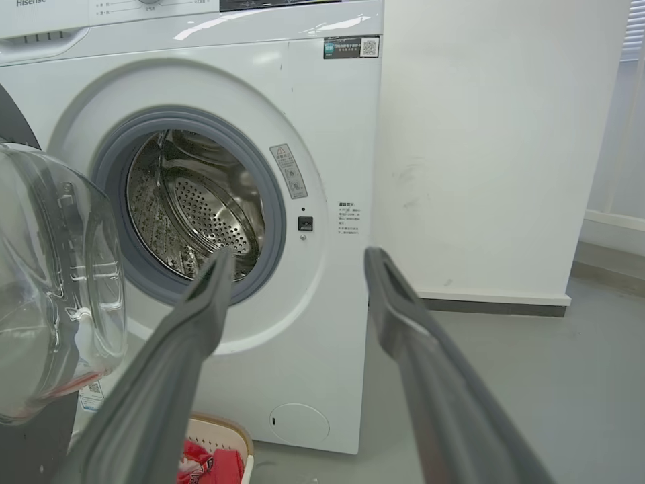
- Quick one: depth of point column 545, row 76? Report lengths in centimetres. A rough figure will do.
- 91 cm.
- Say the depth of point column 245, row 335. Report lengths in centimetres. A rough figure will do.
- 58 cm.
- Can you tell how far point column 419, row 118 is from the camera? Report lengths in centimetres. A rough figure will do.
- 98 cm.
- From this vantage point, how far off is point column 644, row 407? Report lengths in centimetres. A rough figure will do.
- 79 cm.
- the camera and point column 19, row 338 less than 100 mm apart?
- No.
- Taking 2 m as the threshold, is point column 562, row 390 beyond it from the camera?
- No.
